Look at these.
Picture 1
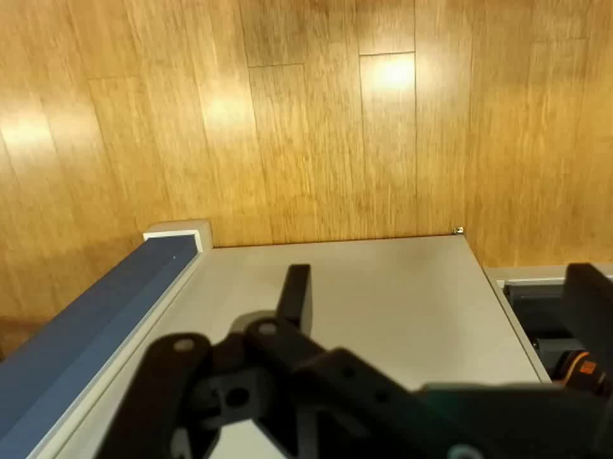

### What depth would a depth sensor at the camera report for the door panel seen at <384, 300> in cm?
99.5

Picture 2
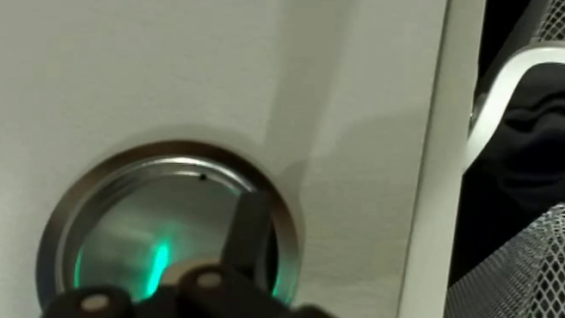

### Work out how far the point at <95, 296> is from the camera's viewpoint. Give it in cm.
11.2

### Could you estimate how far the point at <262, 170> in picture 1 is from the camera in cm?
125.9

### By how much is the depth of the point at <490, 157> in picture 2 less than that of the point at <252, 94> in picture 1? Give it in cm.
76.3

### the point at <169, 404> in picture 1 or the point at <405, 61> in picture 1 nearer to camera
point at <169, 404> in picture 1

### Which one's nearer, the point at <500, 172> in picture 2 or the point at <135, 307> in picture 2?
point at <135, 307> in picture 2

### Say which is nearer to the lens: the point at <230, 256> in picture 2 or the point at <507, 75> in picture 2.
point at <230, 256> in picture 2

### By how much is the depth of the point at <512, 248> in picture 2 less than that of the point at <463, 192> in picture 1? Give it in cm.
84.5

